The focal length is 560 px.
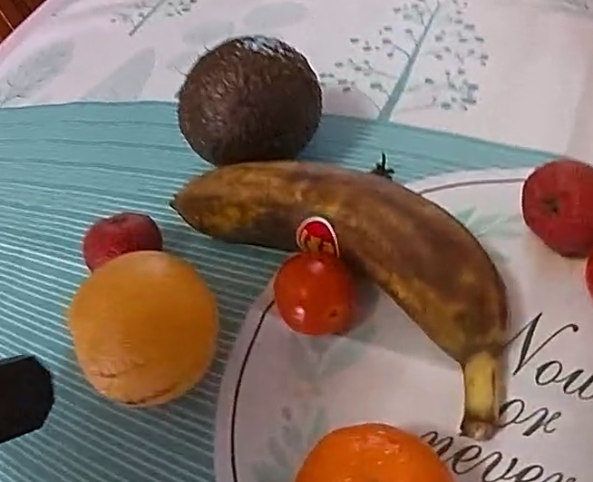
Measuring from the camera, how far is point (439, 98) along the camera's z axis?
0.851 feet

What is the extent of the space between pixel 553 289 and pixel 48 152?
11.78 inches

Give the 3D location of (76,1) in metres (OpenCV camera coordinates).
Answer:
(-0.224, -0.259, 0.504)

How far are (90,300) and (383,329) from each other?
10.1cm

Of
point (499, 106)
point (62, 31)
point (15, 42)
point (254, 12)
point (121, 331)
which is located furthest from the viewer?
point (15, 42)

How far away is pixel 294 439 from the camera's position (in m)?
0.18

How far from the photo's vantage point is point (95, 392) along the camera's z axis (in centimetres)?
21.1

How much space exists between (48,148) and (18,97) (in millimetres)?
112

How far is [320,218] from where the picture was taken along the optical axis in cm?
19.1

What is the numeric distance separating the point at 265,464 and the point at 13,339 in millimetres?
151

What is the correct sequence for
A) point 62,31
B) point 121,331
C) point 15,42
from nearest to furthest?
point 121,331
point 62,31
point 15,42

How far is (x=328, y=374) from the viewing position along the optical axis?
0.614 ft

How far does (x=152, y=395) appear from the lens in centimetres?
17.3

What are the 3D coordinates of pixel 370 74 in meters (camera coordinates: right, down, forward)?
(0.036, -0.089, 0.283)

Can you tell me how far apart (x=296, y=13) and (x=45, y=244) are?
0.681 ft

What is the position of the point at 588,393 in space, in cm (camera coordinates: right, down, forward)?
(9.6, 4.6, 15.8)

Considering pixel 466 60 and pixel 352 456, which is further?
pixel 466 60

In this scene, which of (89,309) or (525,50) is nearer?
(89,309)

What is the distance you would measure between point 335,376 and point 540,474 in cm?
7.7

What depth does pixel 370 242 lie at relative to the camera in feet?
0.59

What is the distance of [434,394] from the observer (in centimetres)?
17.2

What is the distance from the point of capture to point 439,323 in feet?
0.55
